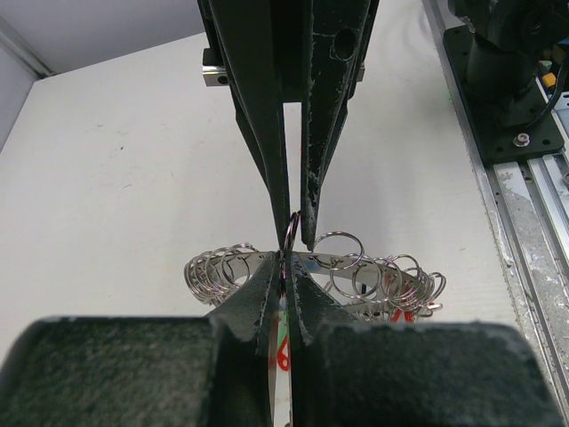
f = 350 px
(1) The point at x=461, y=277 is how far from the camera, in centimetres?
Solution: 30.0
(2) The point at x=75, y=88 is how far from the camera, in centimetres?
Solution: 60.6
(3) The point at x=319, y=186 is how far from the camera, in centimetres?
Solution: 14.0
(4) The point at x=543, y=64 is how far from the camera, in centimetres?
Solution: 38.1
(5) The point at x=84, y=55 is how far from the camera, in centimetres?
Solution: 68.2
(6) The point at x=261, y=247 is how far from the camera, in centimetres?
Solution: 36.6
